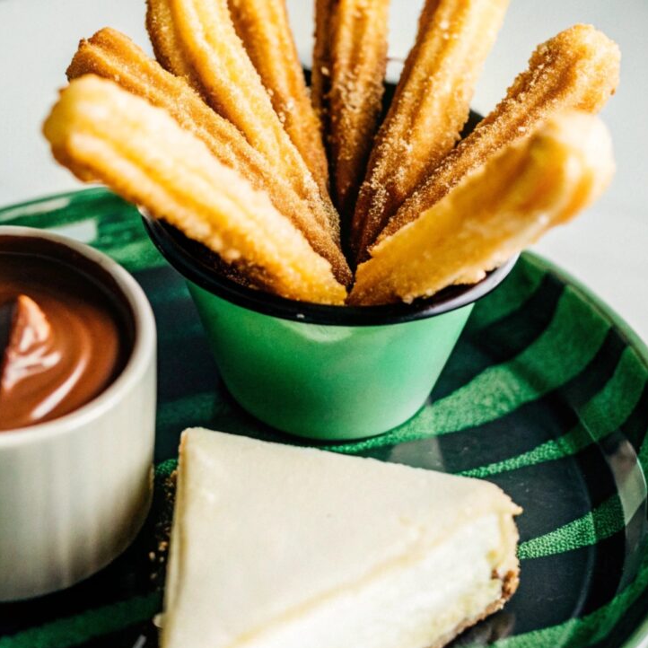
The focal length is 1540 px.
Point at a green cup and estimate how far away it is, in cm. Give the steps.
Position in the image: (320, 346)
Edges: (202, 321), (439, 374)
Apparent size = √((439 - 202)² + (374 - 321)²) = 243 px
Actual size ≈ 6.0 cm
Depth = focal length × actual size / apparent size = 1540 × 6.0 / 243 = 38.0 cm
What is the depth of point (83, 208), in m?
0.46
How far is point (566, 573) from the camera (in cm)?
36.2
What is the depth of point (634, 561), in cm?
35.9
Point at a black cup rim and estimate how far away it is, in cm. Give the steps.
Position in the image: (303, 308)
Edges: (154, 244), (494, 289)
Apparent size = √((494 - 154)² + (289 - 244)²) = 343 px
Actual size ≈ 7.9 cm
Depth = focal length × actual size / apparent size = 1540 × 7.9 / 343 = 35.5 cm
